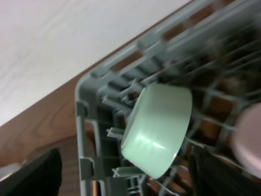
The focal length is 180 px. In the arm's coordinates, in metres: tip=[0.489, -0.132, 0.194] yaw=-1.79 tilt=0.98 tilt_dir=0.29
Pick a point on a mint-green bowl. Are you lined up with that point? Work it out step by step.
Mint-green bowl: pixel (159, 130)
Where the gripper would land if it went straight down: (205, 166)
Offset right in the image: about -0.022 m
Offset up in the image: about 0.035 m
Image right, in the arm's axes = (cos(yaw), sin(yaw)) = (cos(-1.79), sin(-1.79)) = (-0.217, -0.976)
Image up, in the arm's axes = (-sin(yaw), cos(yaw)) = (0.976, -0.217)
Move = offset right * image right + offset up * image up = -0.022 * (-0.217, -0.976) + 0.035 * (0.976, -0.217) = (0.039, 0.014) m
Goal = tip + move = (0.489, -0.132) + (0.039, 0.014) = (0.528, -0.118) m
Length of the move = sqrt(0.039^2 + 0.014^2) = 0.041 m
Lined up (within 0.02 m)? 0.041 >= 0.02, so no
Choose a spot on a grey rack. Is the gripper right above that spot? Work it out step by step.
Grey rack: pixel (82, 108)
Where the gripper would land if it went straight down: (205, 166)
Offset right in the image: about -0.167 m
Offset up in the image: about 0.090 m
Image right, in the arm's axes = (cos(yaw), sin(yaw)) = (cos(-1.79), sin(-1.79)) = (-0.217, -0.976)
Image up, in the arm's axes = (-sin(yaw), cos(yaw)) = (0.976, -0.217)
Move = offset right * image right + offset up * image up = -0.167 * (-0.217, -0.976) + 0.090 * (0.976, -0.217) = (0.124, 0.143) m
Goal = tip + move = (0.489, -0.132) + (0.124, 0.143) = (0.613, 0.011) m
Length of the move = sqrt(0.124^2 + 0.143^2) = 0.189 m
Lined up (within 0.02 m)? 0.189 >= 0.02, so no
